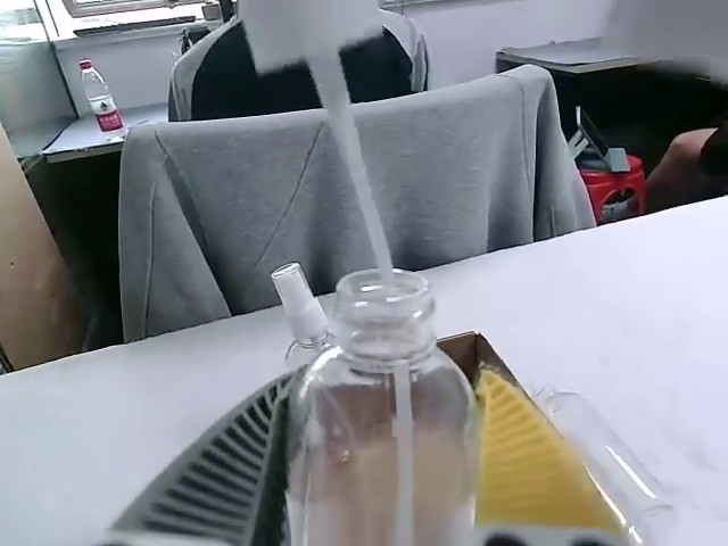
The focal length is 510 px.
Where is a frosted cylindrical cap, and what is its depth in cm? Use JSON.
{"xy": [302, 307], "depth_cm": 32.5}
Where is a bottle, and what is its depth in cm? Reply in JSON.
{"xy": [347, 466], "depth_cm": 10.3}
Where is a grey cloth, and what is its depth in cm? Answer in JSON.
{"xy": [225, 199], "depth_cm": 56.4}
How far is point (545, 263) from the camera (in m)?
0.54
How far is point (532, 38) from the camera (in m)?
2.25
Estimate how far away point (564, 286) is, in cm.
50.2
